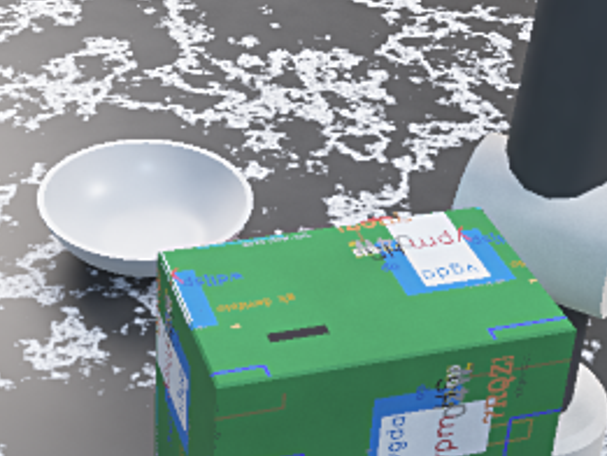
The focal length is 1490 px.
Operator: the depth at the bowl at (143, 203)?
1: 354.7 centimetres 2: 75.0 centimetres 3: 163.1 centimetres
Robot: 2
Operator: the depth at point (596, 184)?
1: 32.7 centimetres 2: 19.8 centimetres 3: 53.9 centimetres
Robot: 3
Operator: the depth at point (512, 454)?
1: 43.4 centimetres 2: 82.0 centimetres 3: 12.1 centimetres 4: 23.0 centimetres
Robot: 1
Operator: the depth at point (119, 243)?
1: 72.2 centimetres 2: 105.1 centimetres
Robot: 1
